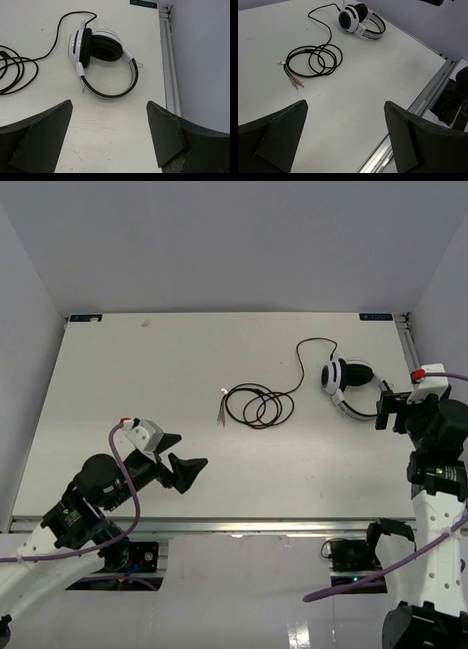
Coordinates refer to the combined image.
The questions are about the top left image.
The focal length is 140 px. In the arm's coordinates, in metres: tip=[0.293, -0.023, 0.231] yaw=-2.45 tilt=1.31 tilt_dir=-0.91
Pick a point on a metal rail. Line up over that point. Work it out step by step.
Metal rail: at (168, 64)
Where the gripper would land: (102, 131)
Offset right in the picture ≈ 0.209 m
Offset up in the picture ≈ 0.215 m
Picture right, in the arm's axes = (cos(yaw), sin(yaw)) = (cos(-2.45), sin(-2.45)) = (-0.770, -0.638)
Picture up, in the arm's axes = (-sin(yaw), cos(yaw)) = (0.638, -0.770)
Move = offset right × picture right + offset up × picture up = 0.209 × (-0.770, -0.638) + 0.215 × (0.638, -0.770) = (-0.024, -0.299) m
Target = tip + move = (0.293, -0.023) + (-0.024, -0.299) = (0.269, -0.322) m
Distance to move = √((-0.024)² + (-0.299)²) = 0.300 m
Already lined up (within 0.02 m)? 0.300 ≥ 0.02, so no
